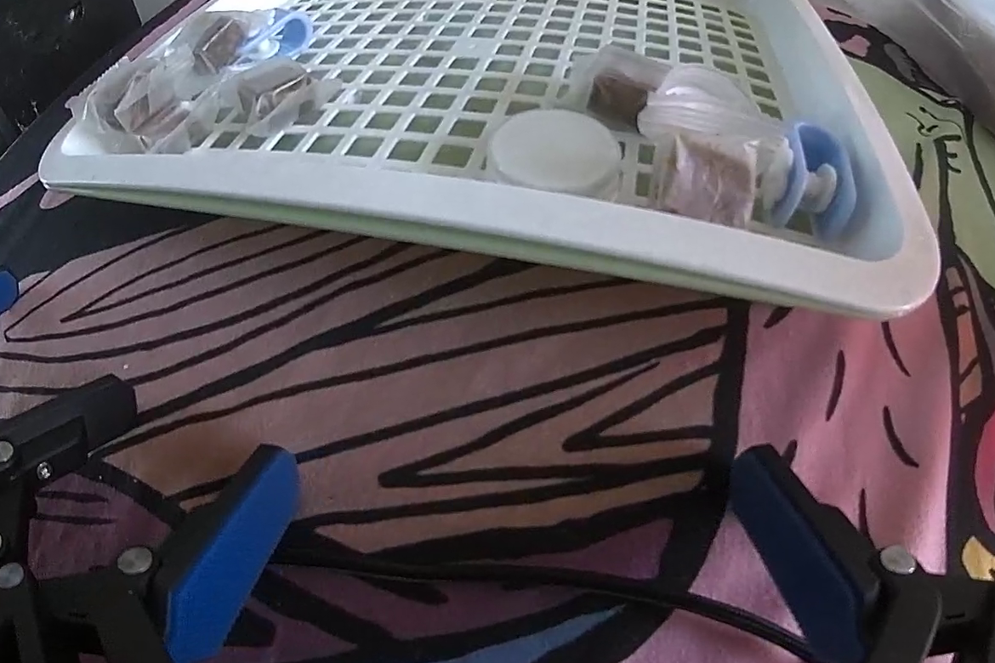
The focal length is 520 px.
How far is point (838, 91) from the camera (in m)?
0.156
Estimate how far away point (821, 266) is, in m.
0.103
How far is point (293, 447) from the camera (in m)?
0.116
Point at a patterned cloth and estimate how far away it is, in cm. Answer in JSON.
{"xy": [462, 405], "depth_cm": 12.4}
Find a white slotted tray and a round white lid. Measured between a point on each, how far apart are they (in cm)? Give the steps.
White slotted tray: pixel (447, 33), depth ~ 22.0 cm
Round white lid: pixel (542, 148), depth ~ 14.4 cm
Difference across the image ~ 9.0 cm
Depth difference = 22.0 - 14.4 = 7.6 cm
Total distance = sqrt(difference across the image**2 + depth difference**2) = sqrt(9.0**2 + 7.6**2) = 11.8 cm
